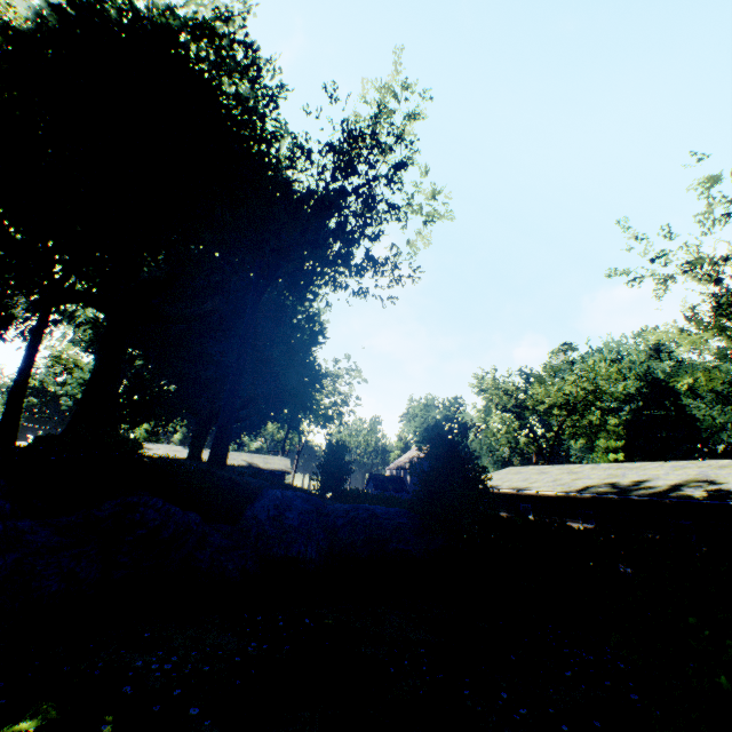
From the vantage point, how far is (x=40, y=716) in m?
4.25

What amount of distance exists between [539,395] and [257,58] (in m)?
41.2

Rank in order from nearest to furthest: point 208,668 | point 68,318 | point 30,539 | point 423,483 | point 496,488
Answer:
point 208,668 → point 30,539 → point 423,483 → point 496,488 → point 68,318

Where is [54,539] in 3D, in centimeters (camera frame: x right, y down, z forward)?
(-737, 410, 866)

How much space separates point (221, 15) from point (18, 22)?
9.87m

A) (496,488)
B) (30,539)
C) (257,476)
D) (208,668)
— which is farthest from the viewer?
(496,488)

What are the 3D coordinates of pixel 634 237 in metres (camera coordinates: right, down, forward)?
(19.90, -9.55, 27.16)

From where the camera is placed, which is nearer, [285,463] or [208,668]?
[208,668]

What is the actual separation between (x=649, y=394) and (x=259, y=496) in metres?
69.6

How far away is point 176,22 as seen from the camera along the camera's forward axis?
56.4 ft

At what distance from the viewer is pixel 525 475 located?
95.5 ft

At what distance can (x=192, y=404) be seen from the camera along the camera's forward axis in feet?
136

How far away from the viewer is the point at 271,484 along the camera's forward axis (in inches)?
568

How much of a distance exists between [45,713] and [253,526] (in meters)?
7.94

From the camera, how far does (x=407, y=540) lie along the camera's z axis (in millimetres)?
12852

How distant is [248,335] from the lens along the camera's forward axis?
17531 millimetres

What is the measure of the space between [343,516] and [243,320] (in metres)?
25.7

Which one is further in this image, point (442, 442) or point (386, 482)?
point (386, 482)

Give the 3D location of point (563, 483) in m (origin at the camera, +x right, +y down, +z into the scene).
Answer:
(12.51, 7.43, 23.20)

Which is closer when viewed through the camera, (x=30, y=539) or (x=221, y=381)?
(x=30, y=539)

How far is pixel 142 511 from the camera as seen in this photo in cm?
925

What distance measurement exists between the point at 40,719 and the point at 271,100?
2592 centimetres

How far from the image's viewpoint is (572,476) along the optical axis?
965 inches
